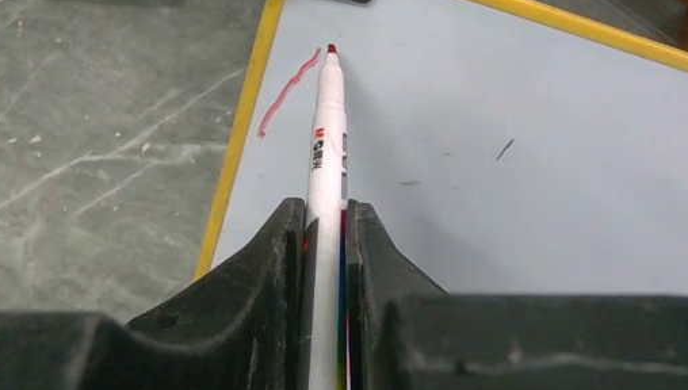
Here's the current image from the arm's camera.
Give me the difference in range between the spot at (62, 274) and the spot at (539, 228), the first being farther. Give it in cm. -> 10.4 centimetres
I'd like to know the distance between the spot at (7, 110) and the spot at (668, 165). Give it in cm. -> 37.6 centimetres
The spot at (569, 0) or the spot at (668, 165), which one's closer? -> The spot at (668, 165)
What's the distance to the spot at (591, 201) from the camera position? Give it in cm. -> 24.8 centimetres
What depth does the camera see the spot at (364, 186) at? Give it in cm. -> 24.1 centimetres
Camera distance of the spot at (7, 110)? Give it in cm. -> 37.4 centimetres
